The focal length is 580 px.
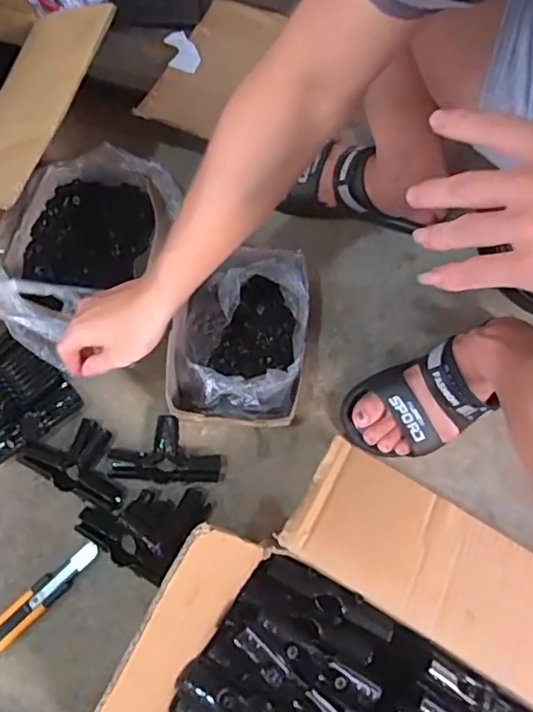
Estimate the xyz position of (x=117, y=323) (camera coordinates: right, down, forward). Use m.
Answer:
(-0.142, -0.031, 0.550)

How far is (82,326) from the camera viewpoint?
1.840 feet

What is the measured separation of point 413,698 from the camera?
0.537 meters

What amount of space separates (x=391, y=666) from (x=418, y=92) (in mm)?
566

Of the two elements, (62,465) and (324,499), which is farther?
(62,465)

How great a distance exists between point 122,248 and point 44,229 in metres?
0.097

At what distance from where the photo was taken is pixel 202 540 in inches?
18.36

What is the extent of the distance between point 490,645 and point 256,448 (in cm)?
32.1

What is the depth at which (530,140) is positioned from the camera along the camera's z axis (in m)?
0.292

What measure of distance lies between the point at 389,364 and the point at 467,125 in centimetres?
44.6

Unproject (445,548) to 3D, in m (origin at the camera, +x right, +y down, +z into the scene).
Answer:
(0.184, 0.198, 0.613)

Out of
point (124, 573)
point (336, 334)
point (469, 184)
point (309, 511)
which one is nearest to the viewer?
point (469, 184)

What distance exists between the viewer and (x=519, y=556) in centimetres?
62.2

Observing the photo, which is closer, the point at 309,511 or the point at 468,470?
the point at 309,511

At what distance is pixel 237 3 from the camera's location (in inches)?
33.17

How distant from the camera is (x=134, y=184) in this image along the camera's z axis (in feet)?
2.402

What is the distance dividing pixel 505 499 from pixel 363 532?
22.4 centimetres

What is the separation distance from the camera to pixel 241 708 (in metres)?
0.497

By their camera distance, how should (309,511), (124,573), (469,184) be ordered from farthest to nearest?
(124,573), (309,511), (469,184)

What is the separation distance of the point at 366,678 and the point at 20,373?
1.660ft

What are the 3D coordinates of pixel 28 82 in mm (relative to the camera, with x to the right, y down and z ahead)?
(-262, -301, 628)

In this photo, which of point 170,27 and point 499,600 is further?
point 170,27

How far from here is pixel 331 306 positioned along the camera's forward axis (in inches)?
30.22
